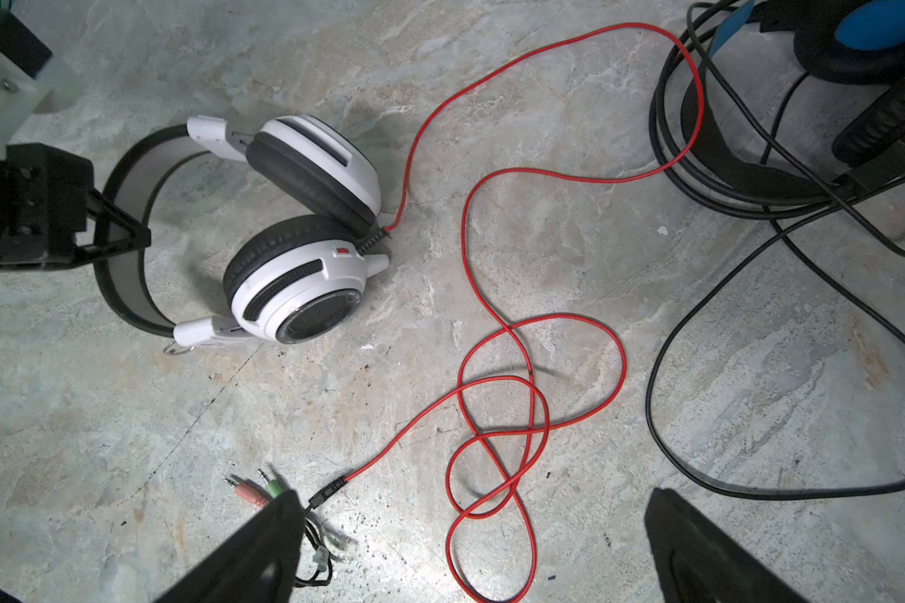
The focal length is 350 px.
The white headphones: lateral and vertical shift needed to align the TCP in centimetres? About 11.2 centimeters to the left and 0.3 centimeters up.
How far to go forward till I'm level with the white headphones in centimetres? 15.5 centimeters along the approach axis.
